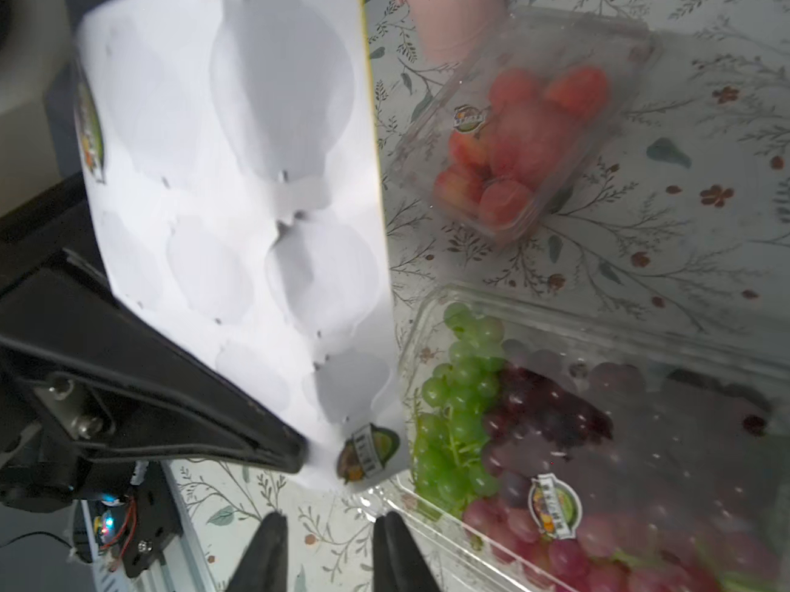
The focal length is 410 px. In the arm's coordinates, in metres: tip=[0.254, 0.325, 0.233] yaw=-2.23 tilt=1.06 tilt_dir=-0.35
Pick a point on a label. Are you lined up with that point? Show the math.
Label: at (555, 504)
Where the gripper would land, going straight down: (491, 546)
Gap right in the image: about 0.040 m
Gap up in the image: about 0.015 m
Image right, in the arm's axes = (cos(yaw), sin(yaw)) = (cos(-2.23), sin(-2.23)) = (-0.612, -0.790)
Image up, in the arm's axes = (-sin(yaw), cos(yaw)) = (0.790, -0.612)
Move = gap right * image right + gap up * image up = 0.040 * (-0.612, -0.790) + 0.015 * (0.790, -0.612) = (-0.013, -0.041) m
New position = tip + move = (0.254, 0.325) + (-0.013, -0.041) = (0.241, 0.284) m
Distance to move = sqrt((-0.013)^2 + (-0.041)^2) = 0.043 m
Lined up (within 0.02 m)? 0.043 >= 0.02, so no
